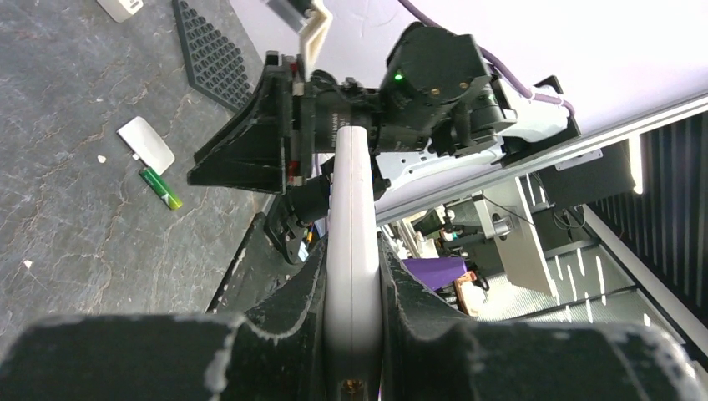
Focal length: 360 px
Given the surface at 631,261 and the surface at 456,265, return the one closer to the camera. The surface at 456,265
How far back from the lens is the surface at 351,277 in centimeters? Approximately 10.4 cm
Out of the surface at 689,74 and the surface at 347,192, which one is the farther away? The surface at 689,74
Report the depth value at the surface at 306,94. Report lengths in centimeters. Approximately 25.9 cm
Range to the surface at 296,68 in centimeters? Approximately 26.6 cm
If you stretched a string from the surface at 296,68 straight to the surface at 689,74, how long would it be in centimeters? Approximately 87.4 cm
